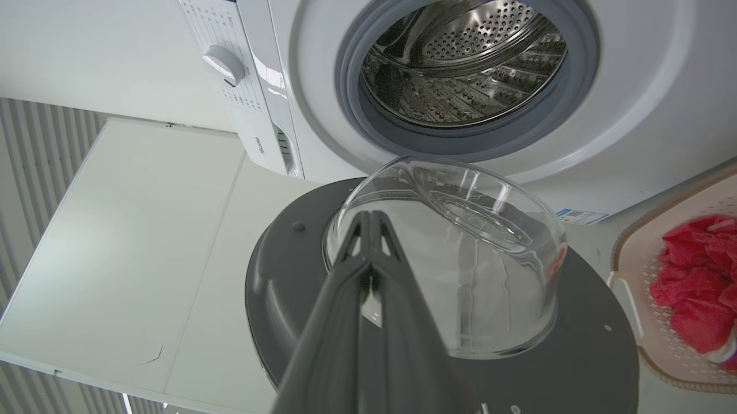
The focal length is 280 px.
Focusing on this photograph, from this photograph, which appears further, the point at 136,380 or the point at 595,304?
the point at 136,380

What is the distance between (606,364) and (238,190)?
3.352 ft

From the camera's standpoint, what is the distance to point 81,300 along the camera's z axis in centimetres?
86.7

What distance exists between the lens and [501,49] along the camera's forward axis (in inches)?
27.54

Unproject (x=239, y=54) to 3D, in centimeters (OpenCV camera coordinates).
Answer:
(-16.9, -20.6, 38.4)

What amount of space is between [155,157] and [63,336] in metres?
0.648

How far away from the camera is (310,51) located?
1.206ft

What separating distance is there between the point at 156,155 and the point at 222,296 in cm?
61.7

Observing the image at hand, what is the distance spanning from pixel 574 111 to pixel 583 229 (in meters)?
0.489

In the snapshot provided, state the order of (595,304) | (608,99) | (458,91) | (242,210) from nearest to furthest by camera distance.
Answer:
(595,304), (608,99), (458,91), (242,210)

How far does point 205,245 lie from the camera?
0.902 metres

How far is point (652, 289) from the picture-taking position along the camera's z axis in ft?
1.393

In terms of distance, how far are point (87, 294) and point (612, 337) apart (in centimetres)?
128.5

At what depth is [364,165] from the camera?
0.593 meters

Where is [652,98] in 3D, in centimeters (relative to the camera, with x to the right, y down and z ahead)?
(36.6, -13.7, 34.3)

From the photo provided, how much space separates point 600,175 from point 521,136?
175 mm

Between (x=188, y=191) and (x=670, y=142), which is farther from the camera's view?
(x=188, y=191)

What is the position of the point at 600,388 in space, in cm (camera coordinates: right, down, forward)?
(21.7, 16.9, 24.9)

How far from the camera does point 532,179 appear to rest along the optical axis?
53.3 cm

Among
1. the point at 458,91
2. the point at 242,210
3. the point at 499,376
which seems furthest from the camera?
the point at 242,210

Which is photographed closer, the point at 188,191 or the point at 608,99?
the point at 608,99

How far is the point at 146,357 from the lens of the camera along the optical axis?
32.58 inches

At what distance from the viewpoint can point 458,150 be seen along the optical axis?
53.8 cm
